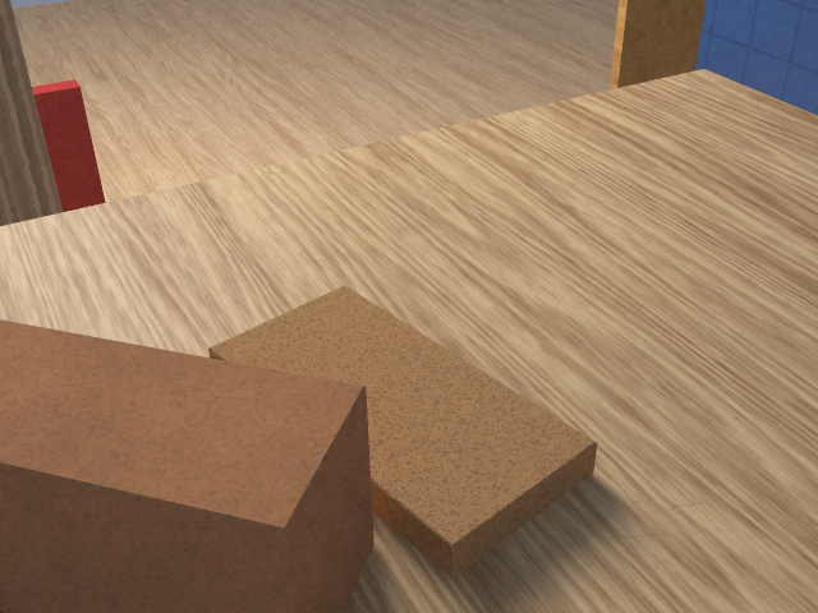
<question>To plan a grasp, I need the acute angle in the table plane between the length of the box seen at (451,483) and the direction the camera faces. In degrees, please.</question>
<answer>~41 deg</answer>
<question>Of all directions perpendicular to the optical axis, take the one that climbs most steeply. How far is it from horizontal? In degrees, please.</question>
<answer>~57 deg</answer>
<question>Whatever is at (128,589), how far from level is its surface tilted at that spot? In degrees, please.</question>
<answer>~90 deg</answer>
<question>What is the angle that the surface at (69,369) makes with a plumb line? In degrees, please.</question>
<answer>~90 deg</answer>
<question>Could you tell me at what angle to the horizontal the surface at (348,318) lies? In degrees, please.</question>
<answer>~0 deg</answer>
